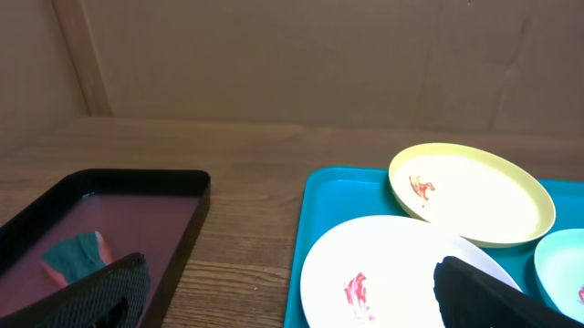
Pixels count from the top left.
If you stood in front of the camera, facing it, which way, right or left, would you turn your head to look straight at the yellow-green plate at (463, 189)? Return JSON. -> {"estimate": "left"}
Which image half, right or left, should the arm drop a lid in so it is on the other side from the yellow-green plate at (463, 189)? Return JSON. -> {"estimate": "left"}
